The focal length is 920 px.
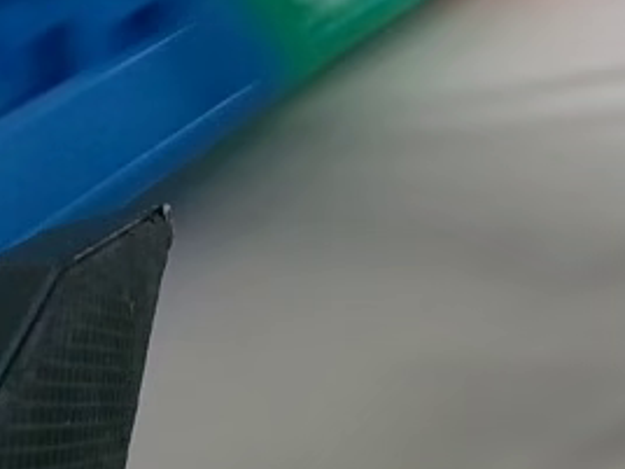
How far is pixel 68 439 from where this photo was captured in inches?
3.00

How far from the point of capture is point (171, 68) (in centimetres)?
19.9

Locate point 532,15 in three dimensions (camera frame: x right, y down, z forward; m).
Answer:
(0.073, -0.073, 0.296)

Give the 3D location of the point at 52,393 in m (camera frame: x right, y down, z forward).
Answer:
(-0.020, 0.012, 0.073)

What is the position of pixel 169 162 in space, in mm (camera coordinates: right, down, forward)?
(-30, -15, 196)

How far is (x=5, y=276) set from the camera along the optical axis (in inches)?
3.09

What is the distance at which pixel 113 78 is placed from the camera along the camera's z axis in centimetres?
19.2

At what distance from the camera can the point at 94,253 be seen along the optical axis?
0.273 feet

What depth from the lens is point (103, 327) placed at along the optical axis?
8.4 cm

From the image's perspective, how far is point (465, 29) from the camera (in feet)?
0.953

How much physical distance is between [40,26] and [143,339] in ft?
0.511

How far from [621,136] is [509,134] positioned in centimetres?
3.1

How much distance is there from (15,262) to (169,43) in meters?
0.127

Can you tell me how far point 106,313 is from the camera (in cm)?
8.5

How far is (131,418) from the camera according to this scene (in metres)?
0.092
